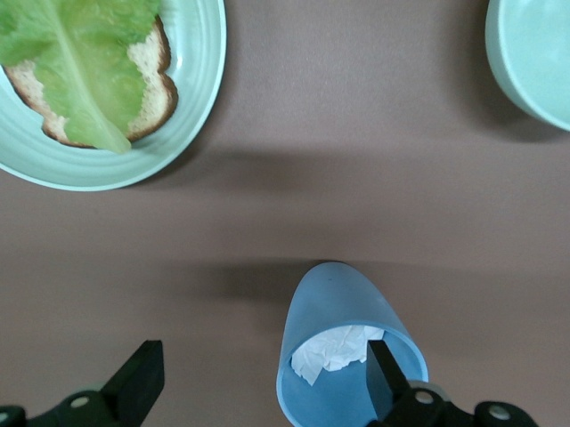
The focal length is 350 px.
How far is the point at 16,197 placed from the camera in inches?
10.24

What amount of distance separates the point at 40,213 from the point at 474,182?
0.328 m

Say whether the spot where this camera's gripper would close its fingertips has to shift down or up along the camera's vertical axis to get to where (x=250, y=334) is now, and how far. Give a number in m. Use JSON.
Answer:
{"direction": "down", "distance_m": 0.036}

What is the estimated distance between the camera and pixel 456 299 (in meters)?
0.277

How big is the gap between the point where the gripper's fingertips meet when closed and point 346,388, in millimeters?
94

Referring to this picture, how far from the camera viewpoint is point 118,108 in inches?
7.82

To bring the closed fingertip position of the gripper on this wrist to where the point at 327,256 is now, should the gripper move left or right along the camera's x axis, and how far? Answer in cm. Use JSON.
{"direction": "right", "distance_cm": 4.1}

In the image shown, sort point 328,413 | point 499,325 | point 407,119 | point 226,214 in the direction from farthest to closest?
point 499,325 → point 226,214 → point 407,119 → point 328,413

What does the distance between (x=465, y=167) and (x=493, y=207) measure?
0.039 m

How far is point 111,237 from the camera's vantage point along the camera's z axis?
26.8 centimetres

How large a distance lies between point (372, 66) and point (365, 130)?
42mm

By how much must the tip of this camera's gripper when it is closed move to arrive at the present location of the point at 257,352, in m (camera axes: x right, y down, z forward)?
(-0.015, 0.053, 0.130)

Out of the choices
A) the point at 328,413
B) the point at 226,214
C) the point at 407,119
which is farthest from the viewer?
the point at 226,214

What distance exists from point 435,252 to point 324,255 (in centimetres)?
8.6

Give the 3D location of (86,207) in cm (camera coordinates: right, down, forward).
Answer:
(-15.3, -0.7, 26.1)

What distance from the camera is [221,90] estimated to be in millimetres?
238

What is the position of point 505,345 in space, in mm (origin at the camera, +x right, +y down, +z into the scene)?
(184, 108, 289)

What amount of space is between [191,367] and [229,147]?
19.4 cm

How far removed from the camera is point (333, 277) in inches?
9.27

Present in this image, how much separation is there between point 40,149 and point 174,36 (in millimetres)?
121

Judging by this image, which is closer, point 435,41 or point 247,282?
point 435,41

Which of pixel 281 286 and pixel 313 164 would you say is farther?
pixel 281 286

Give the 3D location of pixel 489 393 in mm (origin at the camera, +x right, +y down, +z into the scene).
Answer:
(178, 156, 302)

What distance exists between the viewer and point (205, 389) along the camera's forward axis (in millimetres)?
305

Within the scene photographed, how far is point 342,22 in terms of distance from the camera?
22.4 centimetres

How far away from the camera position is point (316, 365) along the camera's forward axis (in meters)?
0.231

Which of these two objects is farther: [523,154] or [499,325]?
[499,325]
